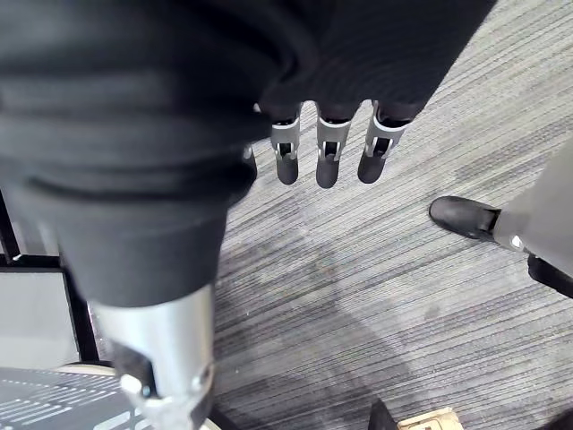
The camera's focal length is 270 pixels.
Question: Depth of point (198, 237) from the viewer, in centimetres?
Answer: Looks like 6.9 centimetres.

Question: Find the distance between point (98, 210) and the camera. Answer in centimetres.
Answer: I'd estimate 5.4 centimetres.

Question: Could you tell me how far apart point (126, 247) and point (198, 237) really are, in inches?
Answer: Roughly 0.6 inches in a straight line.

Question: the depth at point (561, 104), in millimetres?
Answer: Roughly 506 millimetres.

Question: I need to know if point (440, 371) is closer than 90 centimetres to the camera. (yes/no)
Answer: Yes.

